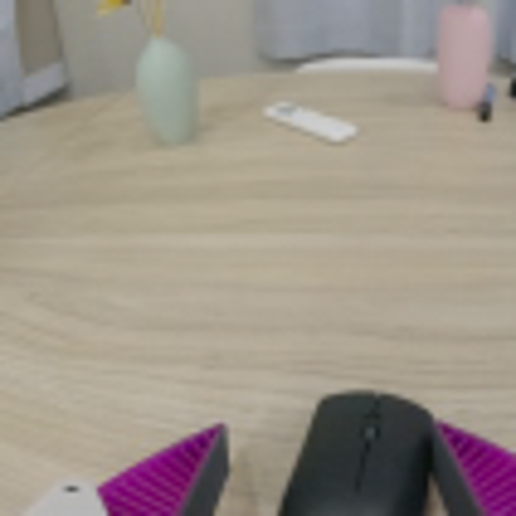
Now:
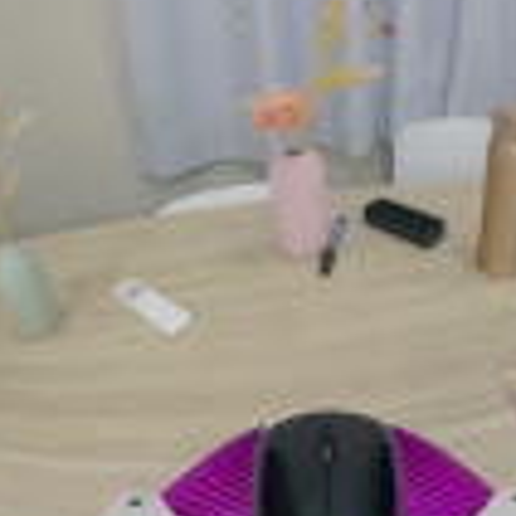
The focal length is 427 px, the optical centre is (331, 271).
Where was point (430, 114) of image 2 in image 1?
out of view
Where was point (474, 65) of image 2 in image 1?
out of view
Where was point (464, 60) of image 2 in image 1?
out of view
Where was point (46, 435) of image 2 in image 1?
[179, 216]
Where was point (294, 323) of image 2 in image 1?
[463, 147]
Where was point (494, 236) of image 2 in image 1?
out of view
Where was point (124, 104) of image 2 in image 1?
out of view
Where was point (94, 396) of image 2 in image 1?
[245, 183]
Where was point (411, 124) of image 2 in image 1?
out of view
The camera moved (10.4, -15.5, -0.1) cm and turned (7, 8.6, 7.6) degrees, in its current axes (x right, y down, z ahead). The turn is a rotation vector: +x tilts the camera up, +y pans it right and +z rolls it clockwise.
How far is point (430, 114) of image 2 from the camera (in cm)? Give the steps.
Same point in image 1: out of view, so can't triangulate
Depth by eye ~ 111.2 cm
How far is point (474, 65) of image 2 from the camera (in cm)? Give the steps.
Same point in image 1: out of view, so can't triangulate
Depth by eye ~ 102.6 cm
